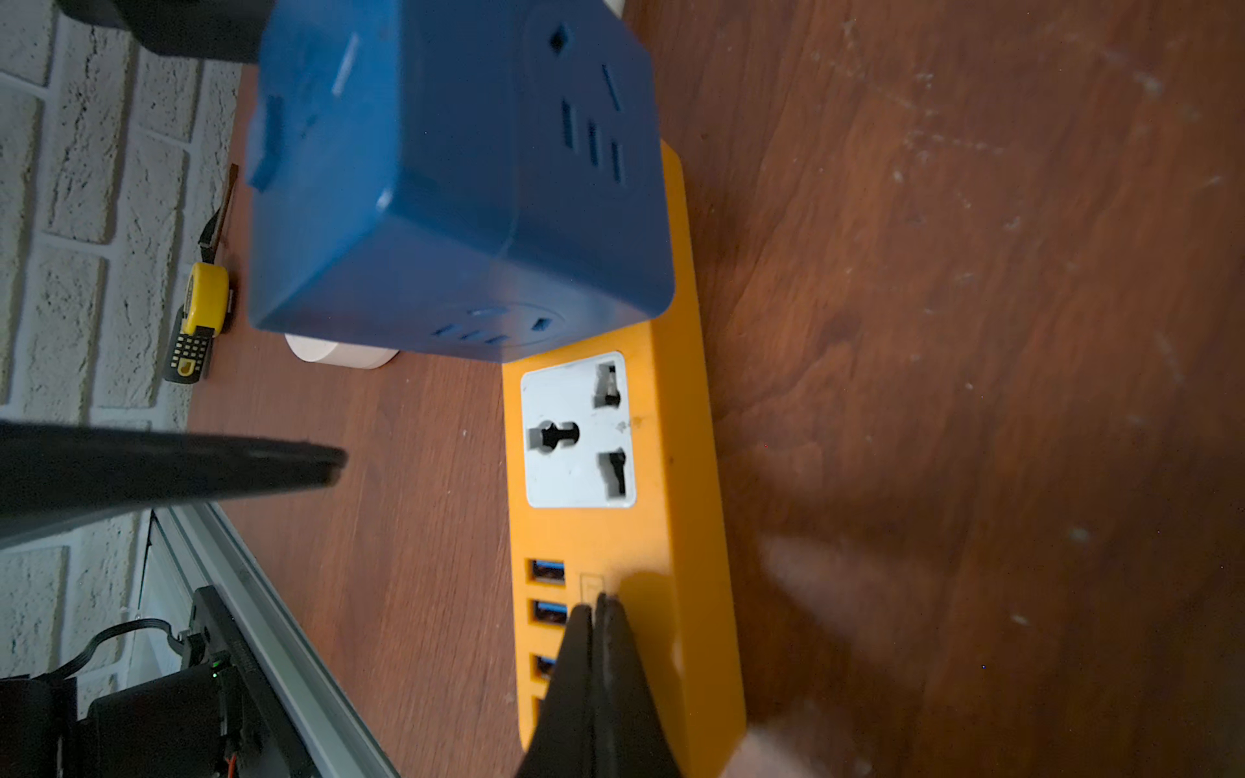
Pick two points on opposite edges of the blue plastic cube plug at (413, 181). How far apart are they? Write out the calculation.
Real size ≈ 7.6 cm
Edges: (246, 181), (663, 181)
Size in pixels = 663 - 246 = 417 px
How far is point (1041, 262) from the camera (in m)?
0.082
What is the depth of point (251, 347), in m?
0.326
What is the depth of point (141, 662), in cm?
42.8
